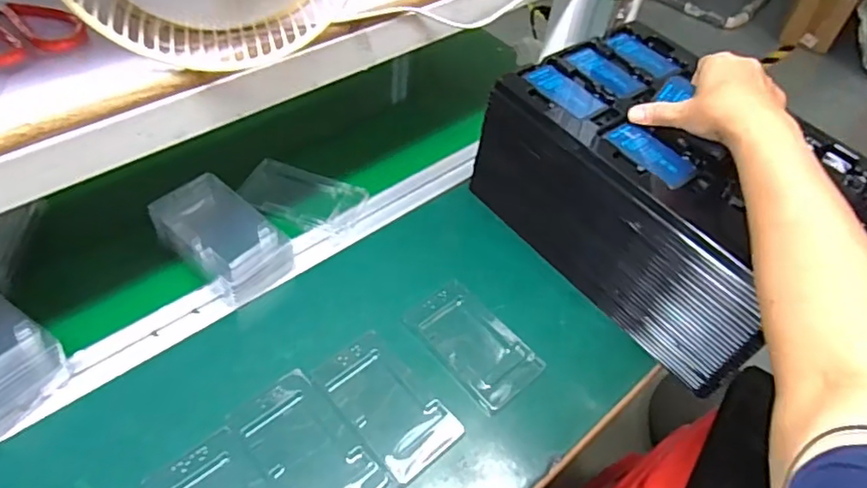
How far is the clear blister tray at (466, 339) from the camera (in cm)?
56.0
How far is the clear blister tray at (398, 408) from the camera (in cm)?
51.2
